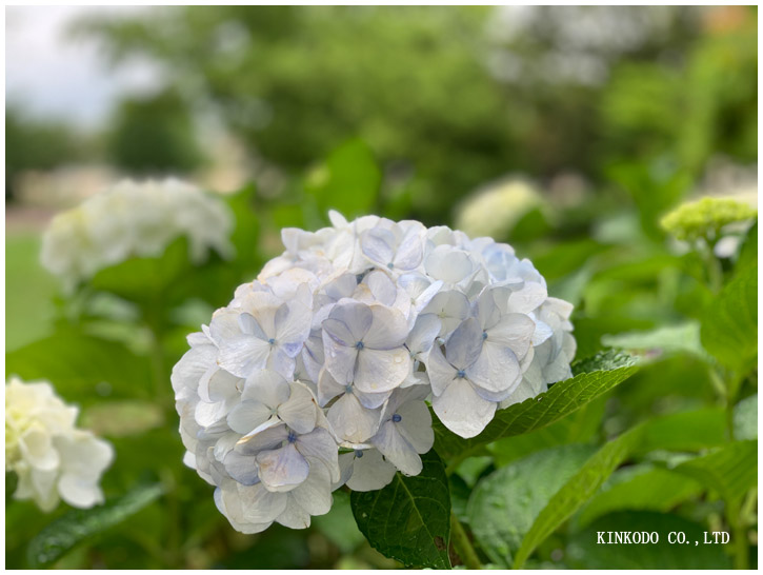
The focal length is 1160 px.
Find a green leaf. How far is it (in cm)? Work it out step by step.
Location: (606, 466)
Edge pixels: (514, 564), (703, 411)
Size in pixels = sqrt((703 - 514)**2 + (564 - 411)**2) = 243 px
Actual size ~ 11.4 cm
Distance = focal length * actual size / size in pixels = 1160 * 11.4 / 243 = 54.4 cm
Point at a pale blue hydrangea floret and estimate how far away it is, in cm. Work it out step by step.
Location: (359, 363)
Edge pixels: (185, 445), (542, 278)
Size in pixels = sqrt((542 - 185)**2 + (445 - 278)**2) = 394 px
Actual size ~ 15.7 cm
Distance = focal length * actual size / size in pixels = 1160 * 15.7 / 394 = 46.2 cm
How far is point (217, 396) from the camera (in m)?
0.459
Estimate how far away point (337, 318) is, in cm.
46.1
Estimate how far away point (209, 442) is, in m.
0.467
